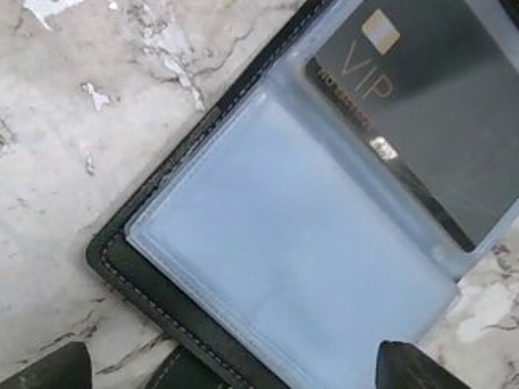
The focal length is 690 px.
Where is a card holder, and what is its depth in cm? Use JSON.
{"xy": [286, 254], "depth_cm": 21.1}
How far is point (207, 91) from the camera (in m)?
0.20
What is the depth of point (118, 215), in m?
0.19
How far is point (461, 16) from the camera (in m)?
0.21
